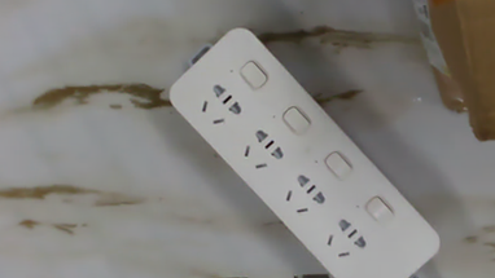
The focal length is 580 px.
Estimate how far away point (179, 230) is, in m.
0.44
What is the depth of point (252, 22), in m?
0.42
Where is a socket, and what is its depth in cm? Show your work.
Pixel: (275, 136)
Edges: (199, 55), (407, 277)
Apparent span = √((407 - 199)² + (277 - 55)²) = 304 px
True span ≈ 20.9 cm
Distance = focal length · true span / apparent span = 580 · 20.9 / 304 = 39.9 cm
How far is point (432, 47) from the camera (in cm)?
36.2
